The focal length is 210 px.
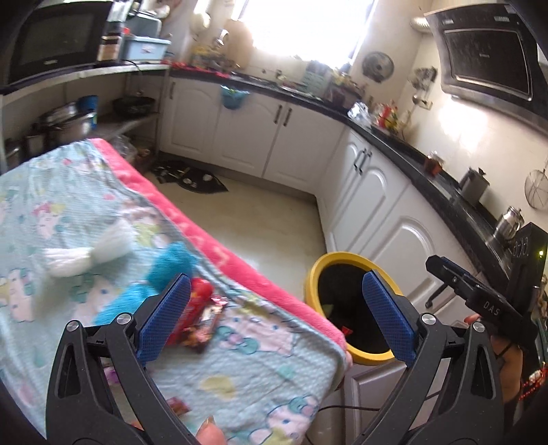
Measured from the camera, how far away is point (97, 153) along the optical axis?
0.380 m

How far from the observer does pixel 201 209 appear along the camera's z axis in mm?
1229

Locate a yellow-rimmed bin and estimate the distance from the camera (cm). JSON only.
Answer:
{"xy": [313, 274], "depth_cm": 38.9}

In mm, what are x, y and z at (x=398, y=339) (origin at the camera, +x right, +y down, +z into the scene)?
(51, 50, 65)

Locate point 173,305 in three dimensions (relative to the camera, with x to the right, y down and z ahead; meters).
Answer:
(-0.048, 0.042, 0.088)

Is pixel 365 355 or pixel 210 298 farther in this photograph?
pixel 365 355

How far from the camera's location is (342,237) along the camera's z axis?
100.0 centimetres

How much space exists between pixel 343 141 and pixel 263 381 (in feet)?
4.465

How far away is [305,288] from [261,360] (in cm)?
18.6

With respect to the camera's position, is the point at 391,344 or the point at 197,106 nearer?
the point at 391,344

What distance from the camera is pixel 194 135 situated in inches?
53.07

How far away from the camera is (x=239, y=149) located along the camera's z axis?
1414 mm

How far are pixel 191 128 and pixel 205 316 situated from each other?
55.84 inches

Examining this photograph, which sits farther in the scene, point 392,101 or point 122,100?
point 392,101

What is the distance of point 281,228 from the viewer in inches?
52.31

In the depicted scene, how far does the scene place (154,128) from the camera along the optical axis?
126.6cm

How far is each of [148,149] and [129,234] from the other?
4.360ft

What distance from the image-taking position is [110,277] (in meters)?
0.204
